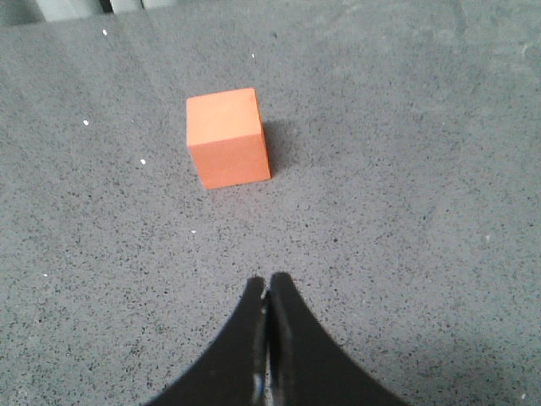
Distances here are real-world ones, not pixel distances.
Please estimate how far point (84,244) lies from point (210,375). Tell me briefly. I'd say 323 mm.
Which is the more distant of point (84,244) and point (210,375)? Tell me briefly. Point (84,244), I'd say.
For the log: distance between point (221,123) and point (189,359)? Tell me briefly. Looks like 180 mm.
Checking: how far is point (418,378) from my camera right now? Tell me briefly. About 265 mm from the camera.
